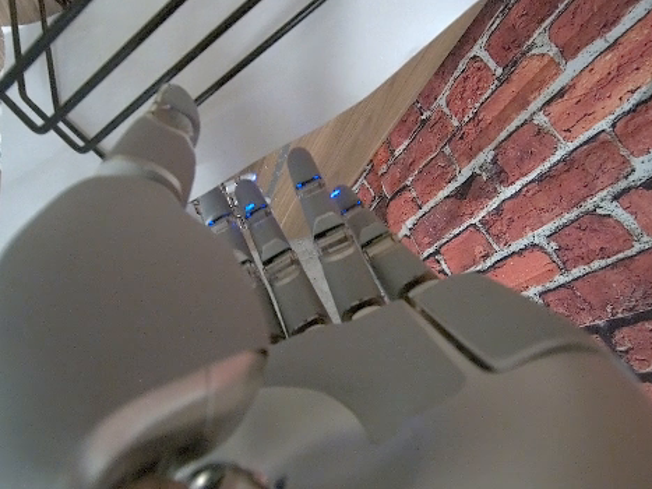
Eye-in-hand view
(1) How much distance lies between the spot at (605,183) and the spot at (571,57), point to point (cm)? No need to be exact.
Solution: distance from the spot at (605,183) to the spot at (571,57) is roughly 15 centimeters
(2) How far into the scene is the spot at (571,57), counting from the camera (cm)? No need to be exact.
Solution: In this image, the depth of the spot at (571,57) is roughly 44 centimeters.
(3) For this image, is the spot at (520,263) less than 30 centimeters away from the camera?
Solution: No.
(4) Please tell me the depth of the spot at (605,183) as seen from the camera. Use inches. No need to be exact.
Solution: The distance between the lens and the spot at (605,183) is 17 inches.
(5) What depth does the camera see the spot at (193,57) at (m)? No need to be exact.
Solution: Measured from the camera, the spot at (193,57) is 0.13 meters away.
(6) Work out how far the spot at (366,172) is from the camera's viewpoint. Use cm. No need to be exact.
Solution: Along the camera's viewing axis, the spot at (366,172) is 79 centimeters out.
